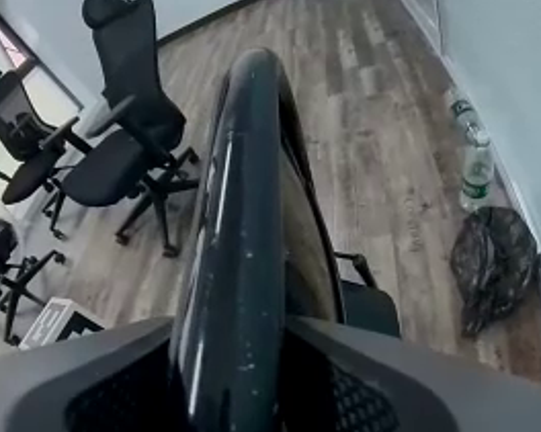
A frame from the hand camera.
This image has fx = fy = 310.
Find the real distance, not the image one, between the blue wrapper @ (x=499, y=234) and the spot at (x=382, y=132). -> This photo doesn't show any blue wrapper.
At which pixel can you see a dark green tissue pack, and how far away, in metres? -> I can't see the dark green tissue pack here.
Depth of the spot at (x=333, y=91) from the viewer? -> 1.6 m
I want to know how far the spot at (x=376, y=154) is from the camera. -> 1.3 m
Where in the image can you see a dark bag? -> (x=492, y=265)
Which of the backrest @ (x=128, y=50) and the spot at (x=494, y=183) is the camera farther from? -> The backrest @ (x=128, y=50)
